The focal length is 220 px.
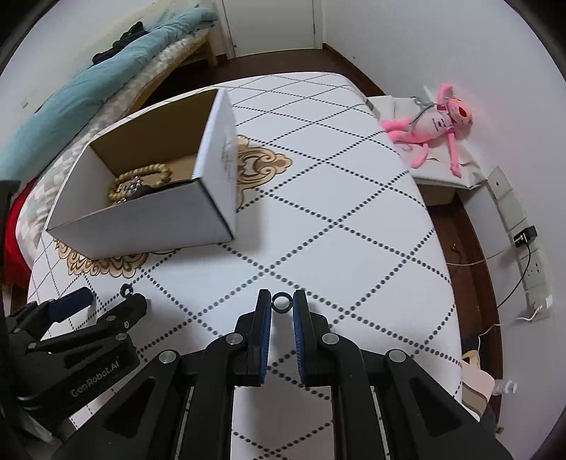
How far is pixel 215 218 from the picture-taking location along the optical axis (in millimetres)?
133

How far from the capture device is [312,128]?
21.5 cm

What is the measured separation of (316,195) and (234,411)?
0.567 feet

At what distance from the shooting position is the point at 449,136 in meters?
0.457

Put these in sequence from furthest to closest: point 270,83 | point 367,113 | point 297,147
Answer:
point 270,83 → point 367,113 → point 297,147

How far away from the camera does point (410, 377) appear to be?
0.049 m

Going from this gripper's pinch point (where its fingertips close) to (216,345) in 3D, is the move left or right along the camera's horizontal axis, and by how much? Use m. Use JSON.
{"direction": "left", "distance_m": 0.025}

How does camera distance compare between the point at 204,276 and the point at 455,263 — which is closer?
the point at 204,276

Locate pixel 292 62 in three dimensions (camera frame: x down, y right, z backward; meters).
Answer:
(-1.416, 0.090, -1.309)

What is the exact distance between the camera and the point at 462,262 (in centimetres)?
54.1

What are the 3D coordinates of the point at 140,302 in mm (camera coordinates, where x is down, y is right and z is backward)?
(47, -106, -136)

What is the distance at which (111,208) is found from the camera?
104mm

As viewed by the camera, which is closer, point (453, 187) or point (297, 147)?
point (297, 147)

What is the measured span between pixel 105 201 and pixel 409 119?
804 millimetres

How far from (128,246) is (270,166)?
146 mm

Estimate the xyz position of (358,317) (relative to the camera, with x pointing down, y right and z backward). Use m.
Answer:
(0.050, 0.050, -0.130)

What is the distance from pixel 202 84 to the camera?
49.31 inches

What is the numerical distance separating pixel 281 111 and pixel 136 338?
28.4 centimetres

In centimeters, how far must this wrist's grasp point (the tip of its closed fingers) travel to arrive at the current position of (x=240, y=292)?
3.4

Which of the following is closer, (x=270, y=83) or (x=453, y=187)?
(x=270, y=83)

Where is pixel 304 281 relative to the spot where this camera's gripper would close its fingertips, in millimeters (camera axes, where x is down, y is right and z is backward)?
(-9, 14, -15)

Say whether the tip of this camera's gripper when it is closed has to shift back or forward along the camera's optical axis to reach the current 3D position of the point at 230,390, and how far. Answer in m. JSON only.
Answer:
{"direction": "back", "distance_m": 0.077}

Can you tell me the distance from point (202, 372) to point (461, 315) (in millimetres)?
741

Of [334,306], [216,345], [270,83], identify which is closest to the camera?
[216,345]

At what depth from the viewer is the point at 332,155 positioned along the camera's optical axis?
0.193 m

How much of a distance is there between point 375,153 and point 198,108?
17.7cm

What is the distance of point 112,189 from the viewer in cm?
20.3
